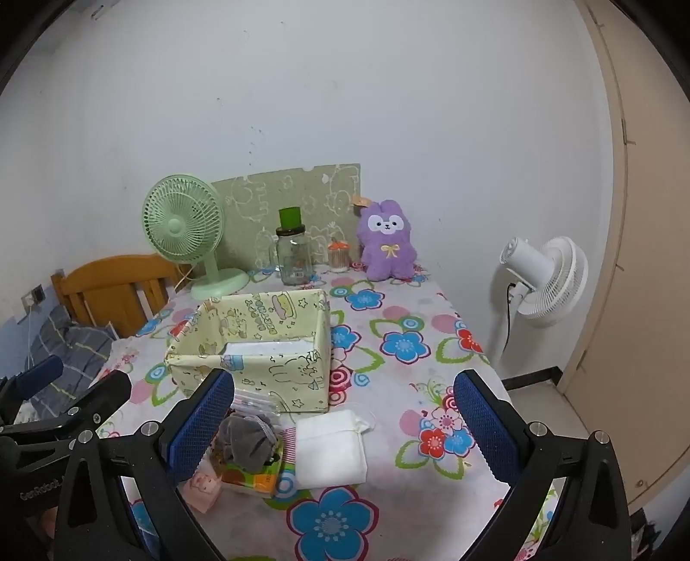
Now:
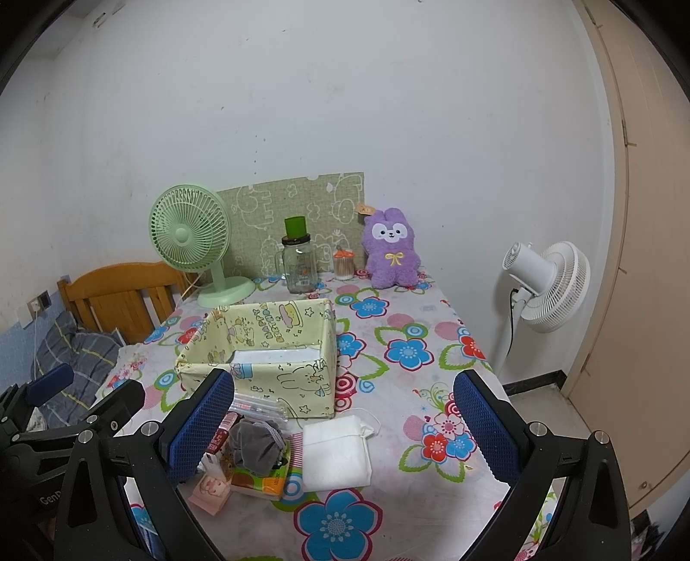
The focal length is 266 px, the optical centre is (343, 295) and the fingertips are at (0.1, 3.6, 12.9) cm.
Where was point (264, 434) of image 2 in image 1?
[255, 429]
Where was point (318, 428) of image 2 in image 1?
[312, 423]
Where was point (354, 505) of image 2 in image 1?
[349, 503]
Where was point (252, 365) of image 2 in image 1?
[243, 357]
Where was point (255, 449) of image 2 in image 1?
[246, 444]
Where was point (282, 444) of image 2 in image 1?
[274, 439]
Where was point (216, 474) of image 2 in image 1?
[207, 470]
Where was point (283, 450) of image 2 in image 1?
[275, 446]
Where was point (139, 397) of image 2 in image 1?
[124, 389]
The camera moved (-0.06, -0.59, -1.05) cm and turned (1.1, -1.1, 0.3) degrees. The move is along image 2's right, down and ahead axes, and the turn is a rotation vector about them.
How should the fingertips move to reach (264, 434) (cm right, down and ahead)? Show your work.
Match in image 1: (255, 429)
Lens distortion: too large to triangulate
Estimated depth ≈ 23.6 cm
Right of the camera ≈ -8.0 cm
Down from the camera ≈ 14.2 cm
From the fingertips = (right, down, depth) - fingertips = (-8.0, 14.2, 23.6) - (0.1, 3.6, 12.9) = (-8.1, 10.6, 10.7) cm
Is that point where the fingertips would close? no
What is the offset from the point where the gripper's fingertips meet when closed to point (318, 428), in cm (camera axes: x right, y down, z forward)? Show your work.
Match in image 1: (312, 423)
Lens distortion: small
Without the rotation = (312, 423) rotated by (-1.1, 1.1, -0.3) degrees = (318, 429)
Parallax in y = 429 - 428 = 1 px, too small to triangulate
Estimated depth ≈ 28.2 cm
Right of the camera ≈ -2.9 cm
Down from the camera ≈ 15.4 cm
From the fingertips = (right, down, depth) - fingertips = (-2.9, 15.4, 28.2) - (0.1, 3.6, 12.9) = (-3.0, 11.8, 15.3) cm
Is that point where the fingertips would close? no
